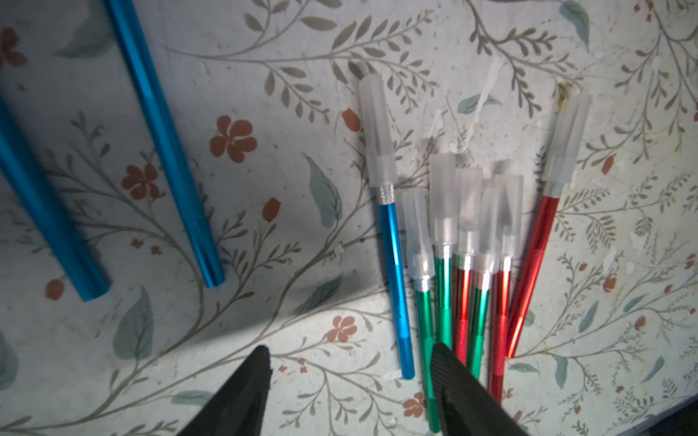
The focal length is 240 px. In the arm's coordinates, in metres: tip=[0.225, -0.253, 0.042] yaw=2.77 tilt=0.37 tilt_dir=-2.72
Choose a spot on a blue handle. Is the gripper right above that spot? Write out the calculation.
Blue handle: at (389, 215)
Going straight down, the gripper lands at: (334, 315)
Error right in the picture ≈ 0.023 m
Error up in the picture ≈ 0.048 m
Picture right, in the arm's axes = (cos(yaw), sin(yaw)) = (cos(2.77), sin(2.77)) = (-0.932, 0.363)
Picture up, in the arm's axes = (-sin(yaw), cos(yaw)) = (-0.363, -0.932)
Move = error right × picture right + error up × picture up = 0.023 × (-0.932, 0.363) + 0.048 × (-0.363, -0.932) = (-0.039, -0.036) m
New position = tip + move = (0.225, -0.253) + (-0.039, -0.036) = (0.186, -0.289) m
Distance to move = √((-0.039)² + (-0.036)²) = 0.053 m
Lined up (within 0.02 m)? 0.053 ≥ 0.02, so no
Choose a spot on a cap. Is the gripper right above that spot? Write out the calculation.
Cap: at (372, 96)
Going straight down, the gripper lands at: (334, 315)
Error right in the picture ≈ 0.016 m
Error up in the picture ≈ 0.094 m
Picture right, in the arm's axes = (cos(yaw), sin(yaw)) = (cos(2.77), sin(2.77)) = (-0.932, 0.363)
Picture up, in the arm's axes = (-sin(yaw), cos(yaw)) = (-0.363, -0.932)
Move = error right × picture right + error up × picture up = 0.016 × (-0.932, 0.363) + 0.094 × (-0.363, -0.932) = (-0.049, -0.082) m
New position = tip + move = (0.225, -0.253) + (-0.049, -0.082) = (0.176, -0.335) m
Distance to move = √((-0.049)² + (-0.082)²) = 0.096 m
Lined up (within 0.02 m)? 0.096 ≥ 0.02, so no
